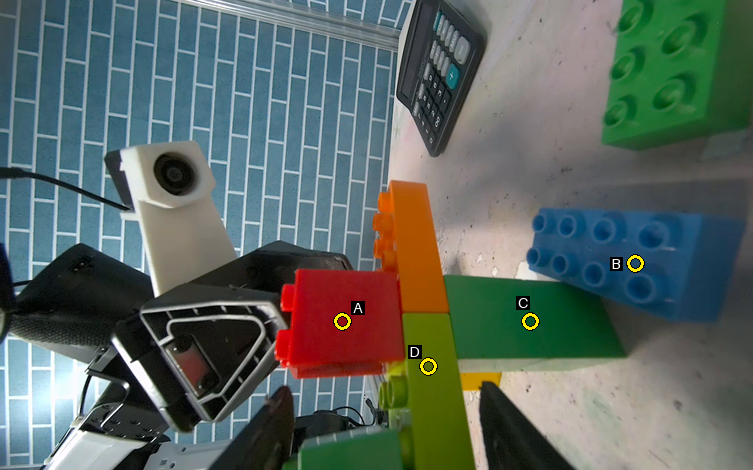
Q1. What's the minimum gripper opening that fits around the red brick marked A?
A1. 1.5 inches

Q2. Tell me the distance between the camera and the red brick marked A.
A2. 3.7 inches

